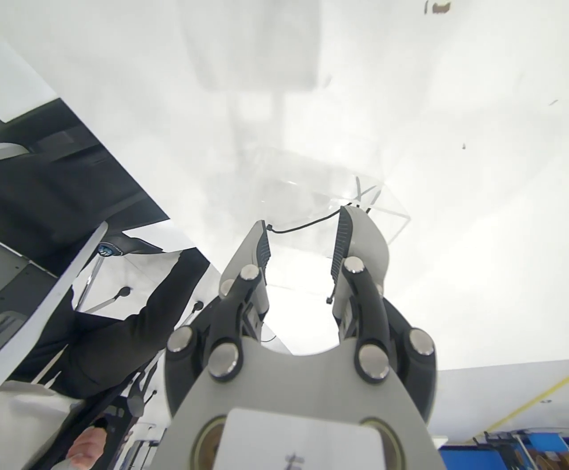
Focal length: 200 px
Point 412,108 is at a depth of 0.119 metres.
Straight-line distance, point 74,22 to point 529,371: 3.550 metres.
From the lens, point 529,371 is about 2.026 metres away.
Point 74,22 has a depth from the camera of 0.098 metres.
Between point 129,202 and point 392,123, the lens is nearest to point 392,123.
Out of point 234,238 and point 144,50, the one further from the camera is point 234,238.
Straight-line distance, point 412,108 to point 392,123: 0.012 metres.
